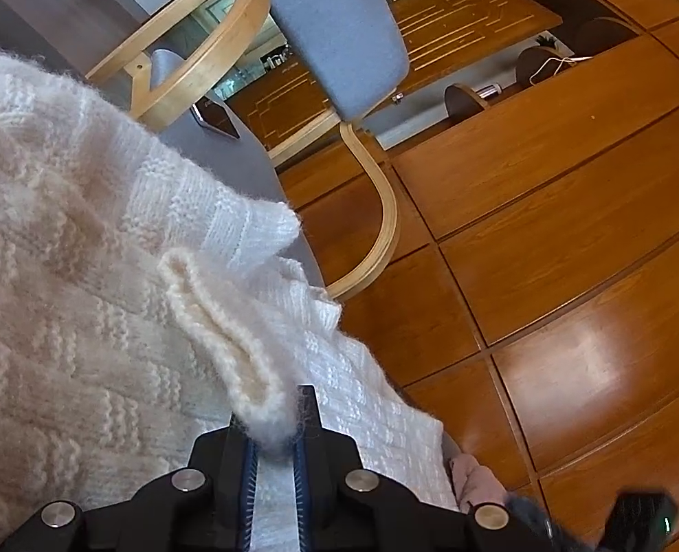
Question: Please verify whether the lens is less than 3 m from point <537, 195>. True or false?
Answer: true

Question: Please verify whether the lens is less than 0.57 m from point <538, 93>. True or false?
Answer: false

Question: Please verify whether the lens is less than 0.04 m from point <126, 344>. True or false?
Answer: false

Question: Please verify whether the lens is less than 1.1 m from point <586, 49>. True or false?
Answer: false

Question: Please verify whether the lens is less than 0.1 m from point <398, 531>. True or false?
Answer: true

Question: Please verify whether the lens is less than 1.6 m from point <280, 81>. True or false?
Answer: false

